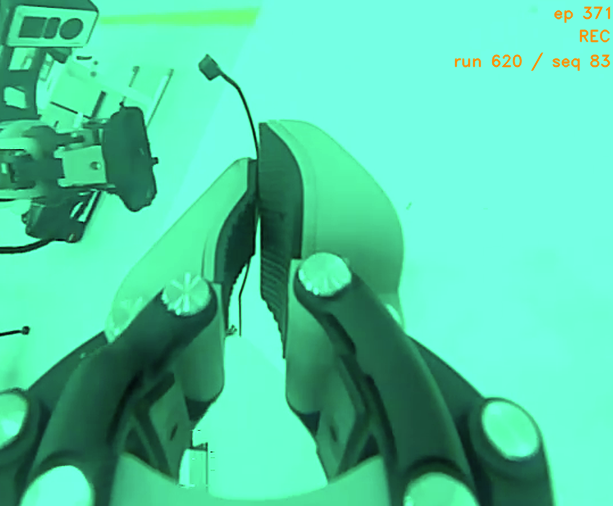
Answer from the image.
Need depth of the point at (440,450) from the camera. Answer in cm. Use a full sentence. Measured from the camera, the point at (440,450) is 7.1 centimeters away.
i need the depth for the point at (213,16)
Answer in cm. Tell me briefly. The depth at the point at (213,16) is 261.7 centimeters.
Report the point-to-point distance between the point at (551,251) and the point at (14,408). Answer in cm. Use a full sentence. A straight line from the point at (551,251) to the point at (14,408) would be 38.0 centimeters long.
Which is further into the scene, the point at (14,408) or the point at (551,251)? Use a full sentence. Looking at the point at (14,408) and the point at (551,251), the one further back is the point at (551,251).
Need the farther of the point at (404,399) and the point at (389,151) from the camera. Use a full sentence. From the camera's viewpoint, the farther of the point at (404,399) and the point at (389,151) is the point at (389,151).
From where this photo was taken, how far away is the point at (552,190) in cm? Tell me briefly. The depth of the point at (552,190) is 39.5 centimeters.
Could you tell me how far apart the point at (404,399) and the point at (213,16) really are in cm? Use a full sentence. The vector from the point at (404,399) to the point at (213,16) has a length of 293.1 centimeters.
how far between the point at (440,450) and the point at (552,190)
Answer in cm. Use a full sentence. The point at (440,450) and the point at (552,190) sit about 37.1 centimeters from each other.
